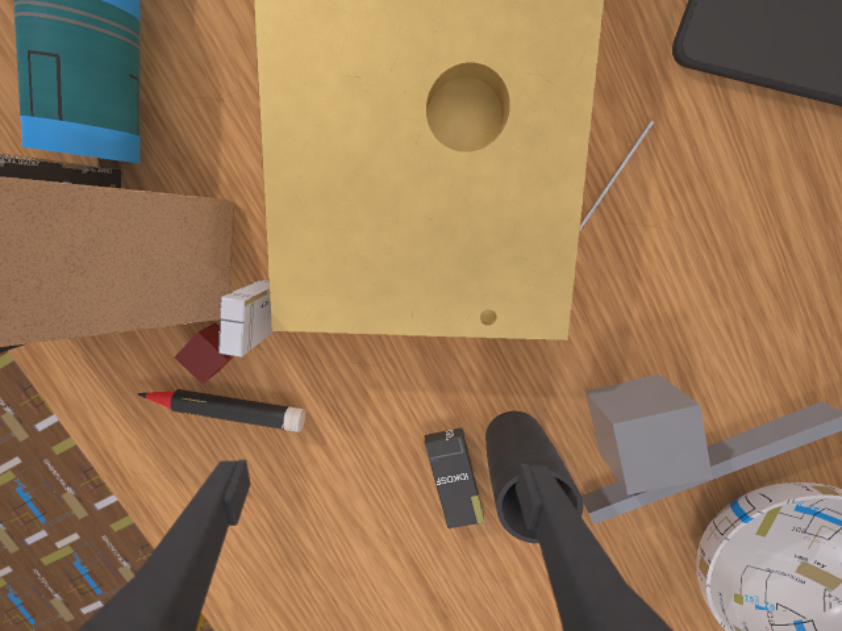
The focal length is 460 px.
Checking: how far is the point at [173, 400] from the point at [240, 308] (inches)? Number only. 4
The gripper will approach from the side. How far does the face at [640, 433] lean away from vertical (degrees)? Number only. 90
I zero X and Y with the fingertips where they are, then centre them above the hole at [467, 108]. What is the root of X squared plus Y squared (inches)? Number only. 5
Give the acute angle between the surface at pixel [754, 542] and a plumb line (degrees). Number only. 90
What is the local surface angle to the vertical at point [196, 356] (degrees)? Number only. 90
